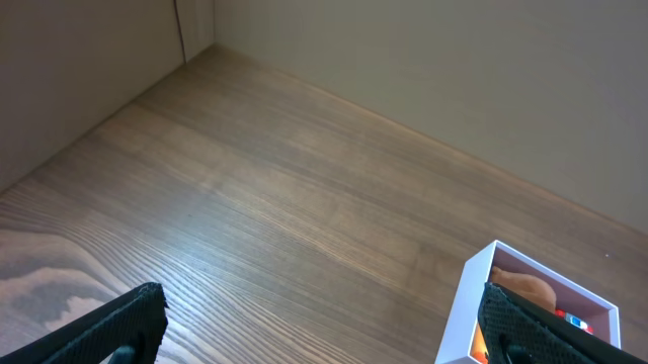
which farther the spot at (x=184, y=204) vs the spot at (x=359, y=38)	spot at (x=359, y=38)
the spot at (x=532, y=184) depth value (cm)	72.3
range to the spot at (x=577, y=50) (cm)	51.9
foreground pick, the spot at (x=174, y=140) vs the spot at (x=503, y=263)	spot at (x=503, y=263)
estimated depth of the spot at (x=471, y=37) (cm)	57.2
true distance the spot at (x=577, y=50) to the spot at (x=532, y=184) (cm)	30.3
